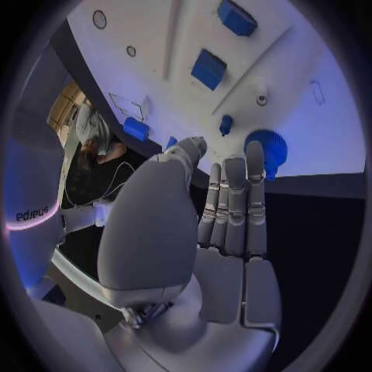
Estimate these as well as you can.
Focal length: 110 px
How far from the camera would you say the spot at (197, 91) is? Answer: 3.9 inches
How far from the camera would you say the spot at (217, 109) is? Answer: 4.4 inches
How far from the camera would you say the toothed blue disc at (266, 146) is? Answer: 3.8 inches
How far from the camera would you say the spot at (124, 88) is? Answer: 4.8 inches
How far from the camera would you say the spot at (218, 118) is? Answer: 4.9 inches
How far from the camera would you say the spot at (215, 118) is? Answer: 5.0 inches
